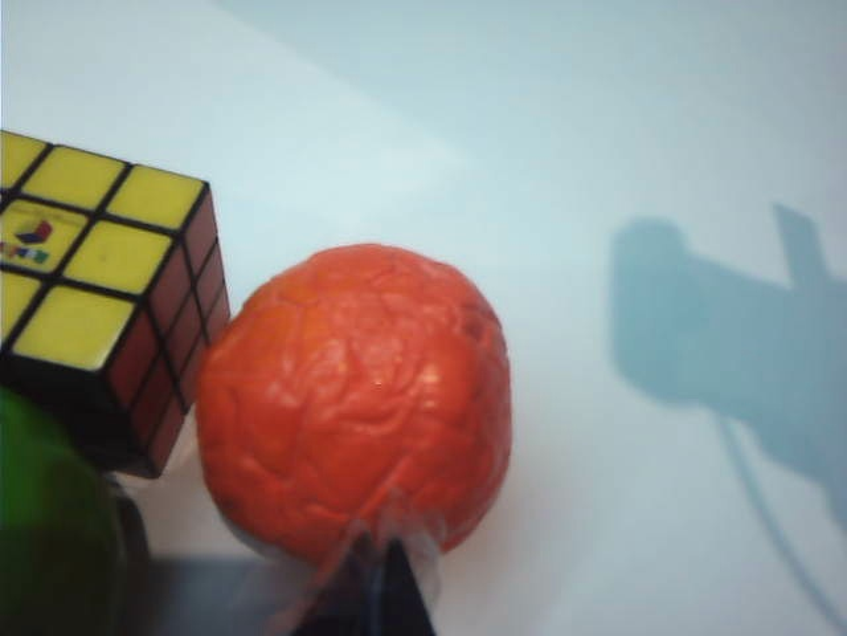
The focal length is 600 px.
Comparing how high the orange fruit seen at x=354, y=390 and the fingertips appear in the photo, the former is higher.
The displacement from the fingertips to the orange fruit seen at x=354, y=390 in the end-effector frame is 0.6 cm to the left, 1.4 cm up and 2.6 cm forward.
